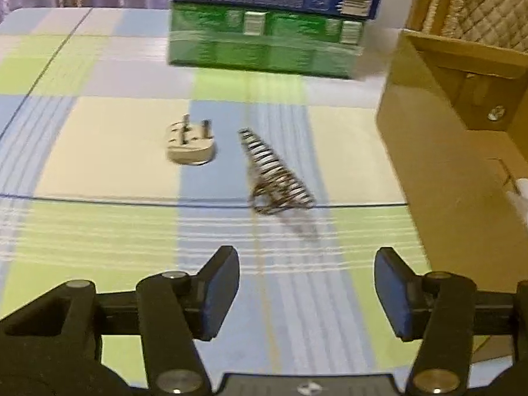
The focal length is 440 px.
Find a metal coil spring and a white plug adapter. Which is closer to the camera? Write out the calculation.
Metal coil spring: pixel (276, 177), depth ≈ 39.0 cm
White plug adapter: pixel (191, 142), depth ≈ 43.6 cm
Depths: 39.0 < 43.6
Closer: metal coil spring
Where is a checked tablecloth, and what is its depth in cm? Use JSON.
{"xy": [26, 151], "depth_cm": 40.0}
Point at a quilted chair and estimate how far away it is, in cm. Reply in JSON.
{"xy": [514, 10], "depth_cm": 78.4}
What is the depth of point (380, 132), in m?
0.537
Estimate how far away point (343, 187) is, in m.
0.456
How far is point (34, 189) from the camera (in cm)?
36.6
